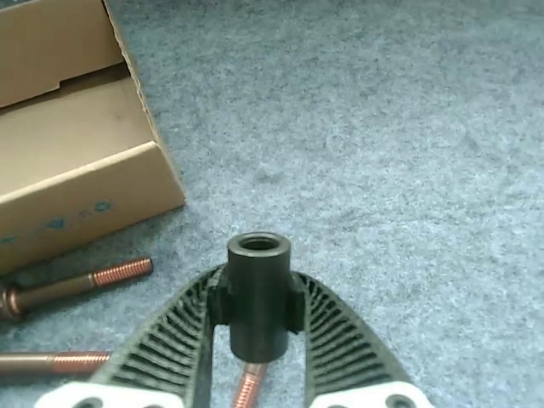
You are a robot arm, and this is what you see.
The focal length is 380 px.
What distance separates pixel (5, 246) from the camera?
Answer: Approximately 7.2 inches.
What is the depth value of pixel (93, 325)?
Answer: Approximately 7.4 inches.
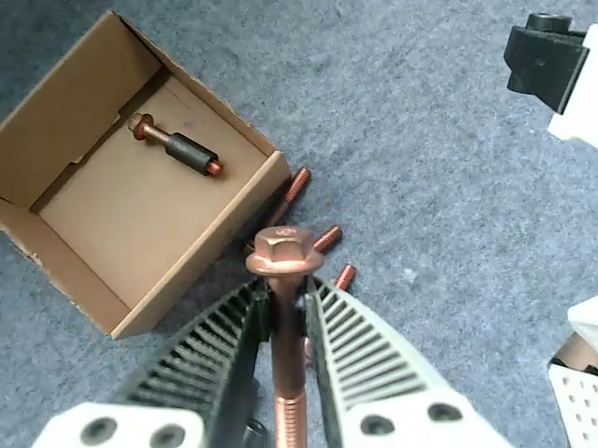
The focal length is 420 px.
What distance separates pixel (114, 257) from the camera?
Answer: Approximately 12.1 inches.
What is the depth value of pixel (560, 353)?
Answer: Approximately 10.9 inches.
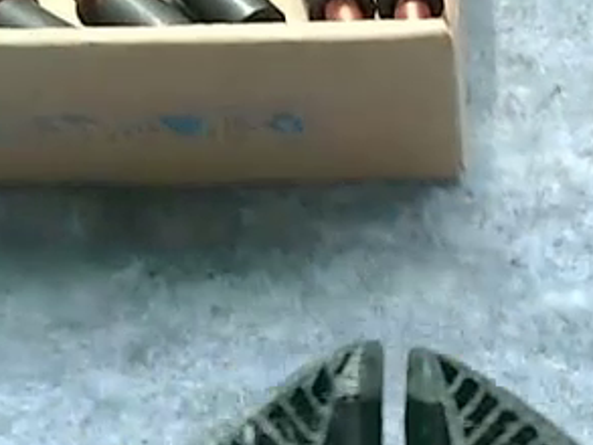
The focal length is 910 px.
What distance separates pixel (130, 229) from the camera?
Answer: Approximately 8.9 inches.
What is the depth value of pixel (326, 312)?
Answer: Approximately 8.0 inches.
